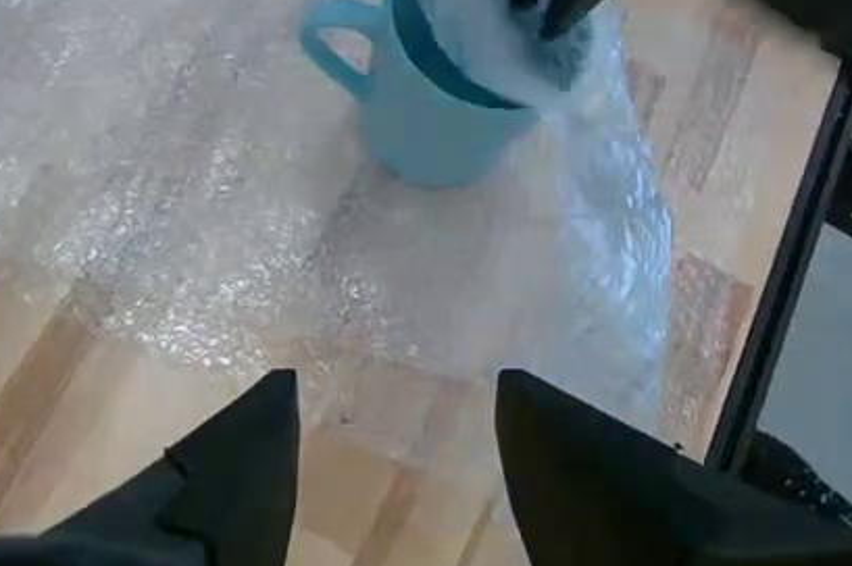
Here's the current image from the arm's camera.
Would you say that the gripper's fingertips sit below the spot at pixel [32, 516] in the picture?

No.

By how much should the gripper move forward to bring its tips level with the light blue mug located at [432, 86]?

18.5 centimetres.

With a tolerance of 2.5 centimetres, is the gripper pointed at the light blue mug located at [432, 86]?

No.

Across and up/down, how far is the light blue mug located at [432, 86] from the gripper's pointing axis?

Right: 2.5 centimetres, then up: 4.0 centimetres.

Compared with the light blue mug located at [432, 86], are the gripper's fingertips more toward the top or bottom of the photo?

Bottom.

